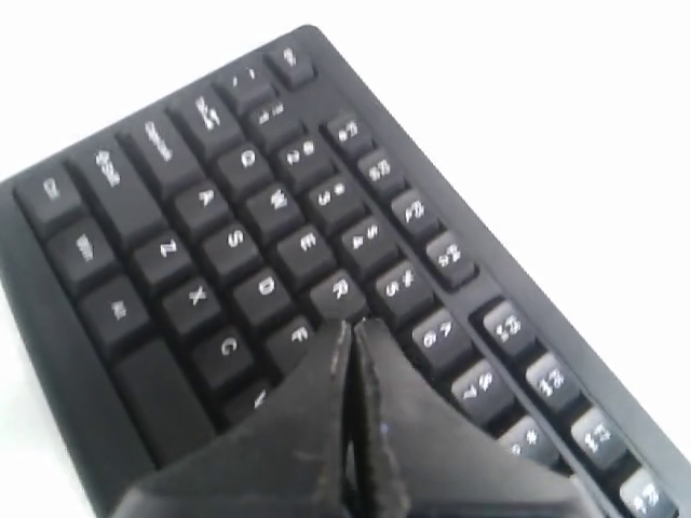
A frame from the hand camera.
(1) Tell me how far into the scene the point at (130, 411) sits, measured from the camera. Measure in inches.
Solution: Approximately 6.2in.
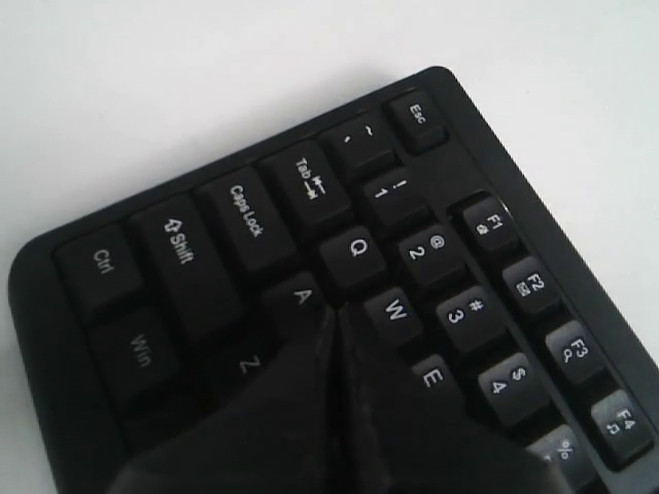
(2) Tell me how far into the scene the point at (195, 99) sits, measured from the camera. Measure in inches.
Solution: Approximately 6.6in.
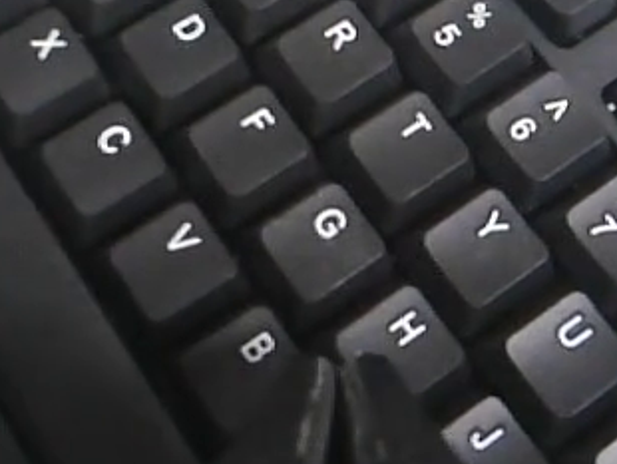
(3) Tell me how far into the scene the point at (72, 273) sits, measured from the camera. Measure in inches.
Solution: Approximately 5.5in.
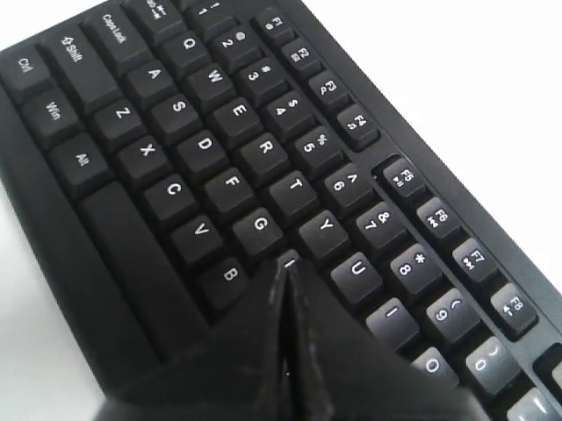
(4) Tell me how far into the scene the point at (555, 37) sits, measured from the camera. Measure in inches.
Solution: Approximately 8.9in.
